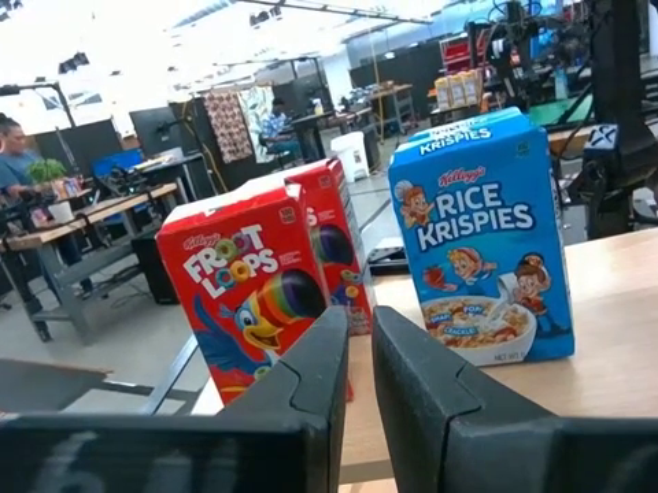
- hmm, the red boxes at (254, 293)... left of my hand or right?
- Left.
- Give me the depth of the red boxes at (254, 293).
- About 0.224 m.
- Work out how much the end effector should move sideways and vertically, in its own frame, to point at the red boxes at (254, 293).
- 0.045 m left, 0.042 m down.
